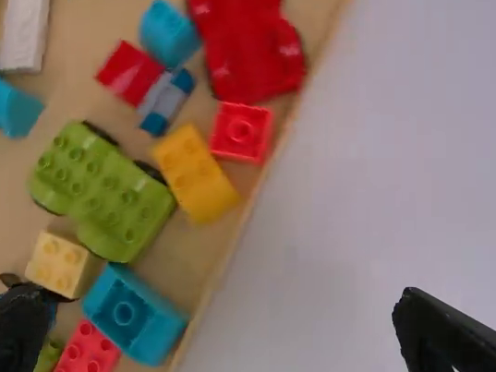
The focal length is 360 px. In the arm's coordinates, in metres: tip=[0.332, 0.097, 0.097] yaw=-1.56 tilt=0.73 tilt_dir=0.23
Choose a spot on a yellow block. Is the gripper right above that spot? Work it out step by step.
Yellow block: at (194, 173)
Where the gripper would land: (261, 284)
Error right in the image: about -0.035 m
Error up in the image: about 0.064 m
Image right, in the arm's axes = (cos(yaw), sin(yaw)) = (cos(-1.56), sin(-1.56)) = (0.011, -1.000)
Image up, in the arm's axes = (-sin(yaw), cos(yaw)) = (1.000, 0.011)
Move = error right * image right + error up * image up = -0.035 * (0.011, -1.000) + 0.064 * (1.000, 0.011) = (0.064, 0.036) m
Goal = tip + move = (0.332, 0.097) + (0.064, 0.036) = (0.396, 0.133) m
Distance to move = sqrt(0.064^2 + 0.036^2) = 0.073 m
Lined up (within 0.02 m)? 0.073 >= 0.02, so no
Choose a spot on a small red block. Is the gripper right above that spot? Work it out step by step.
Small red block: at (242, 132)
Where the gripper would land: (261, 284)
Error right in the image: about -0.006 m
Error up in the image: about 0.087 m
Image right, in the arm's axes = (cos(yaw), sin(yaw)) = (cos(-1.56), sin(-1.56)) = (0.011, -1.000)
Image up, in the arm's axes = (-sin(yaw), cos(yaw)) = (1.000, 0.011)
Move = error right * image right + error up * image up = -0.006 * (0.011, -1.000) + 0.087 * (1.000, 0.011) = (0.087, 0.007) m
Goal = tip + move = (0.332, 0.097) + (0.087, 0.007) = (0.419, 0.104) m
Distance to move = sqrt(0.087^2 + 0.007^2) = 0.087 m
Lined up (within 0.02 m)? 0.087 >= 0.02, so no
